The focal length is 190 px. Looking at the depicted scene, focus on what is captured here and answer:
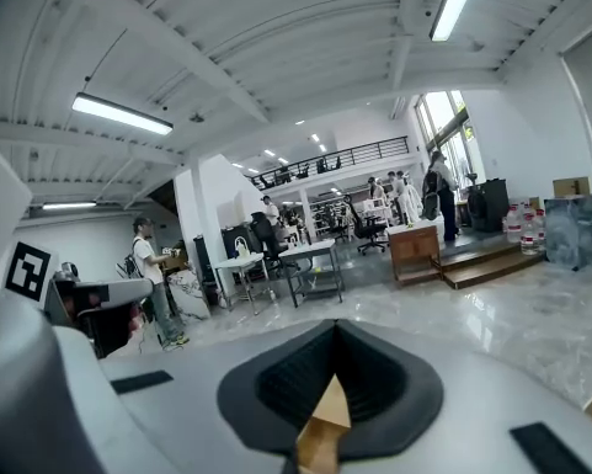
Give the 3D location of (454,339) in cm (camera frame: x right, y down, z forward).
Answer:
(119.6, 84.2, 102.0)

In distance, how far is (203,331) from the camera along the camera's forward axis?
2.491 m

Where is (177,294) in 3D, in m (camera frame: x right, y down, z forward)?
(-1.949, 0.940, 2.831)

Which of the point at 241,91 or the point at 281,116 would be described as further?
the point at 281,116

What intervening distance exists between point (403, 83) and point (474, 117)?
2320 mm

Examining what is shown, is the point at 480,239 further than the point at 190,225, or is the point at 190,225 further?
the point at 190,225

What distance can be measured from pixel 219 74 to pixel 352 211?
2870 mm

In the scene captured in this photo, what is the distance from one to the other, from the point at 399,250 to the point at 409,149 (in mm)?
4473

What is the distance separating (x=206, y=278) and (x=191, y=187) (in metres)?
2.007

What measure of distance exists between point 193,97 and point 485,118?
4999 mm

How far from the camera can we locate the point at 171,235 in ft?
17.525

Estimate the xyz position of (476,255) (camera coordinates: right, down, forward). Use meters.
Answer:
(2.371, 0.289, 1.738)

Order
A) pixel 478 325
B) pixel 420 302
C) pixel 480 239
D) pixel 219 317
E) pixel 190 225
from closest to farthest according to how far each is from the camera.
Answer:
1. pixel 478 325
2. pixel 420 302
3. pixel 480 239
4. pixel 219 317
5. pixel 190 225

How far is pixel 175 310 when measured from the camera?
141.55 inches

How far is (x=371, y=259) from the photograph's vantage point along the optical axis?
2.848 meters

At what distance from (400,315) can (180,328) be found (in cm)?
323.9

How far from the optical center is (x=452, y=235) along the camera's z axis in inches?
95.12

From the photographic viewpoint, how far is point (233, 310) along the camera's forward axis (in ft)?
10.025

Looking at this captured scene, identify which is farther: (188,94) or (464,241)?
(464,241)

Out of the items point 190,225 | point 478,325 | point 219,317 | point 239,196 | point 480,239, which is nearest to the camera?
point 478,325

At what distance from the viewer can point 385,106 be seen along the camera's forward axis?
180.05 inches

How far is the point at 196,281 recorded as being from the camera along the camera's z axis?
2.939 m

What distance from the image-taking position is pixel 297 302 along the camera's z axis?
2774 mm
